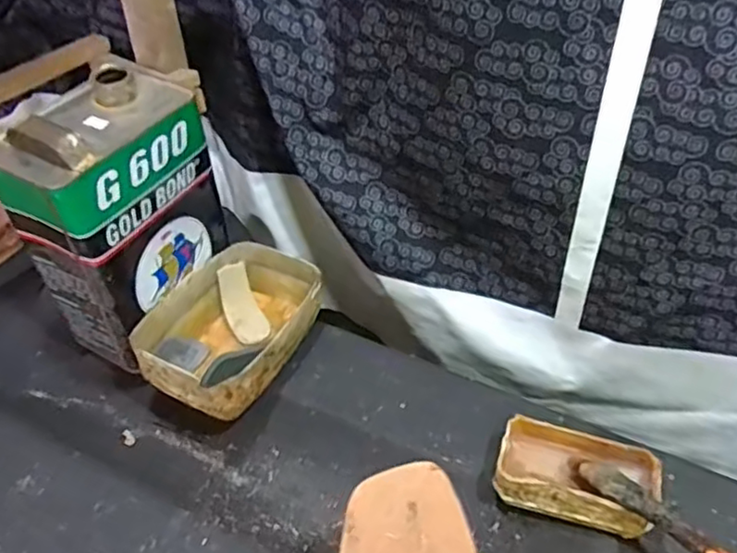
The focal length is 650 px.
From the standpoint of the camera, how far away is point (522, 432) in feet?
1.858

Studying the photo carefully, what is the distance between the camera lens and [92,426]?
0.630 metres

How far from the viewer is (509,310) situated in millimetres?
788

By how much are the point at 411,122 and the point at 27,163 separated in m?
0.375

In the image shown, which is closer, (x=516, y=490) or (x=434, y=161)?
(x=516, y=490)

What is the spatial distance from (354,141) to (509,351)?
32.2 cm

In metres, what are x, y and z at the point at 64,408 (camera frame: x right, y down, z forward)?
(-0.305, 0.132, 0.656)

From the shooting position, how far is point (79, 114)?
0.553m

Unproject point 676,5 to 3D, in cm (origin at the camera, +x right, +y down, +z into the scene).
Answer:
(24.9, -21.9, 52.2)

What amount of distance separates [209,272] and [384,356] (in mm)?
201

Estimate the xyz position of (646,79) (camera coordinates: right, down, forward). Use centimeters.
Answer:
(24.3, -17.2, 56.5)

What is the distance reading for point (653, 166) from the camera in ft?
1.970

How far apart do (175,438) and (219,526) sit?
0.415ft

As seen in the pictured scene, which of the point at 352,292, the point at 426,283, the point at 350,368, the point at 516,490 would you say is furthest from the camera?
the point at 352,292

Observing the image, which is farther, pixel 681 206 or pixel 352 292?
pixel 352 292

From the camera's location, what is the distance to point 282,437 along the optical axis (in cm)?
62.0

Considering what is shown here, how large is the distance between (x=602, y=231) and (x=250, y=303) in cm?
37.6

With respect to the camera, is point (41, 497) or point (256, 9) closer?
point (41, 497)

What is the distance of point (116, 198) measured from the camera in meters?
0.537

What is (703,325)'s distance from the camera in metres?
0.693

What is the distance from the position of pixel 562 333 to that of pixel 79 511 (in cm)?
53.6

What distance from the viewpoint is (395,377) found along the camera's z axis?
25.24 inches

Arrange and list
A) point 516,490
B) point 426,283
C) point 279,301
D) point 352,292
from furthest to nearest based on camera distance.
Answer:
1. point 352,292
2. point 426,283
3. point 279,301
4. point 516,490
